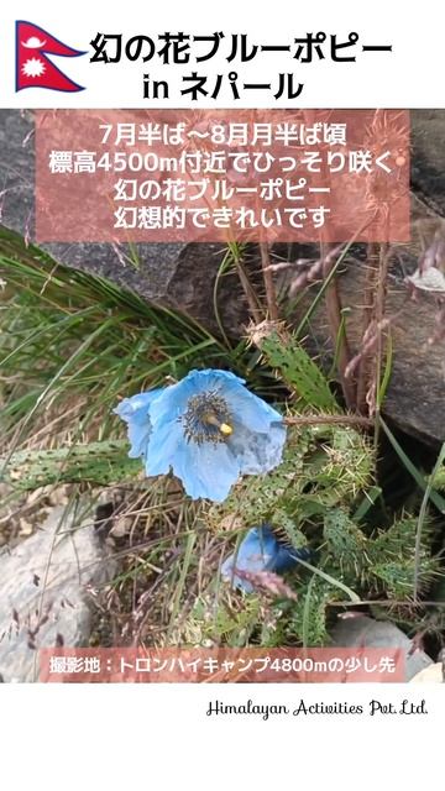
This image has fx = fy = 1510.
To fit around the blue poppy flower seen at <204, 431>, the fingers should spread 6.8 cm.
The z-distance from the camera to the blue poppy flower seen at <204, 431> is 60.1 cm.
